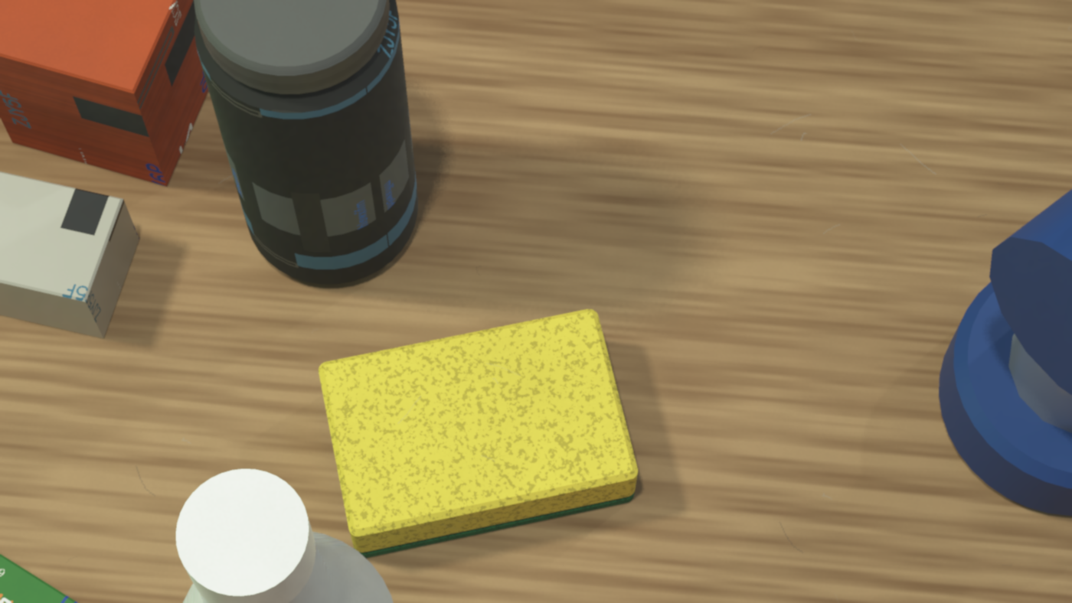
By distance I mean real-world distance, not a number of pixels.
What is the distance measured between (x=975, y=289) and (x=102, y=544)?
1.070 ft

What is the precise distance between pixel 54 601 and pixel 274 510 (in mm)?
233

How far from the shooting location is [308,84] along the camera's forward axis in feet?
1.971

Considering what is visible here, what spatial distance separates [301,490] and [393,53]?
6.61 inches

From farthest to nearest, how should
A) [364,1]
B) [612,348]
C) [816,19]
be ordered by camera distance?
[816,19] → [612,348] → [364,1]

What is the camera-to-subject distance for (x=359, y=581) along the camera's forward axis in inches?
20.59

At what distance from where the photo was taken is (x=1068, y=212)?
1.929 ft

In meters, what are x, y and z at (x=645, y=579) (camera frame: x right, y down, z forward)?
(0.038, 0.096, 0.687)

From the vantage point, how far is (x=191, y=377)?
0.716m

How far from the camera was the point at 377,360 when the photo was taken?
689 mm

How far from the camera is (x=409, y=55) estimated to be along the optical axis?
0.772 metres

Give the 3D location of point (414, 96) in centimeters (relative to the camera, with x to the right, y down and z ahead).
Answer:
(-4.6, -7.9, 76.4)

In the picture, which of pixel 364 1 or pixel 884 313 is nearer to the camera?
pixel 364 1

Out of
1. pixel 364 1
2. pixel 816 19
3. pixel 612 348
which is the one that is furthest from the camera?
pixel 816 19

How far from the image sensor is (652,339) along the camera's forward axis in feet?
2.374

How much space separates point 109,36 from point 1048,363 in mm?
334

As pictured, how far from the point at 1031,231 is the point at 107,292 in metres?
0.325

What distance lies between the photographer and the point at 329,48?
59.6 centimetres

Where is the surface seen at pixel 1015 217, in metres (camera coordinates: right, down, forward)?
(0.179, -0.031, 0.745)

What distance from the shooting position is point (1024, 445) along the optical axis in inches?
26.40

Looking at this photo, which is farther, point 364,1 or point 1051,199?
point 1051,199

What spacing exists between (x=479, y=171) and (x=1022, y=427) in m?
0.221
